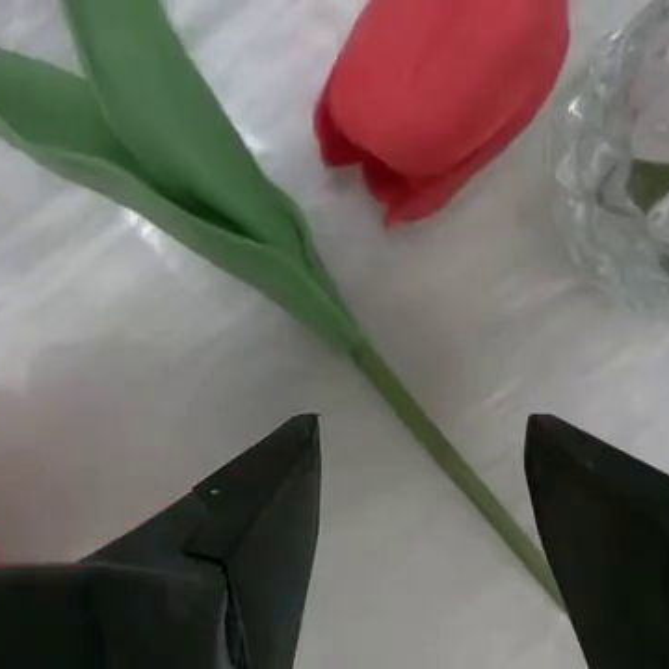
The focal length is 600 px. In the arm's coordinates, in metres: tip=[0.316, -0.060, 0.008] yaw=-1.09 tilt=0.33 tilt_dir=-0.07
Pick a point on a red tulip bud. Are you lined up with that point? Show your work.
Red tulip bud: pixel (441, 84)
Going straight down, the gripper lands at: (411, 433)
Error right in the picture ≈ -0.002 m
Error up in the picture ≈ 0.056 m
Picture right, in the arm's axes = (cos(yaw), sin(yaw)) = (cos(-1.09), sin(-1.09)) = (0.462, -0.887)
Picture up, in the arm's axes = (-sin(yaw), cos(yaw)) = (0.887, 0.462)
Move = error right · picture right + error up · picture up = -0.002 · (0.462, -0.887) + 0.056 · (0.887, 0.462) = (0.049, 0.028) m
Goal = tip + move = (0.316, -0.060) + (0.049, 0.028) = (0.365, -0.032) m
Distance to move = √(0.049² + 0.028²) = 0.056 m
Lined up (within 0.02 m)? 0.056 ≥ 0.02, so no
